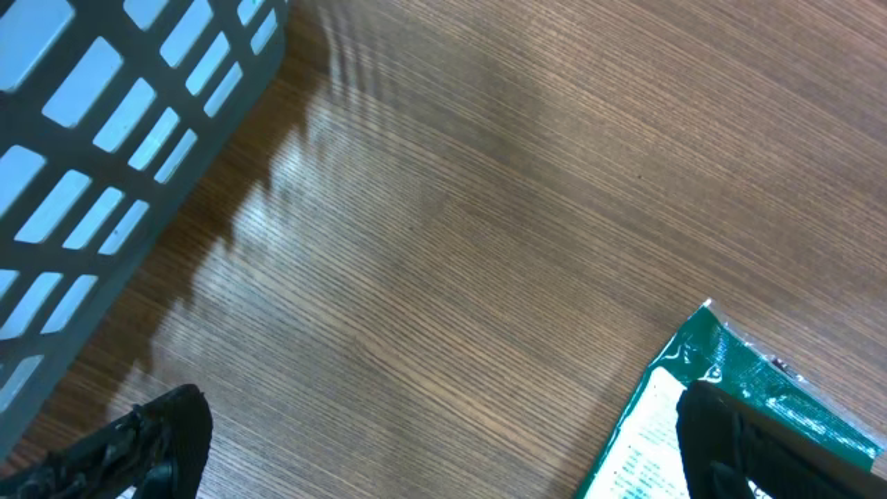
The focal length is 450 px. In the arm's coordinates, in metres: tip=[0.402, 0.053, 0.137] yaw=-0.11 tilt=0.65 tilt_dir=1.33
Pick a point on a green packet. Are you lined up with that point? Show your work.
Green packet: pixel (710, 354)
Going straight down, the gripper lands at: (415, 364)
Offset right in the image ≈ 0.163 m
Offset up in the image ≈ 0.007 m
Image right, in the arm's axes = (cos(yaw), sin(yaw)) = (cos(-0.11), sin(-0.11)) = (0.994, -0.110)
Image up, in the arm's axes = (-sin(yaw), cos(yaw)) = (0.110, 0.994)
Move = offset right × image right + offset up × image up = 0.163 × (0.994, -0.110) + 0.007 × (0.110, 0.994) = (0.163, -0.011) m
Goal = tip + move = (0.402, 0.053) + (0.163, -0.011) = (0.565, 0.042) m
Distance to move = √(0.163² + (-0.011)²) = 0.163 m
Lined up (within 0.02 m)? 0.163 ≥ 0.02, so no
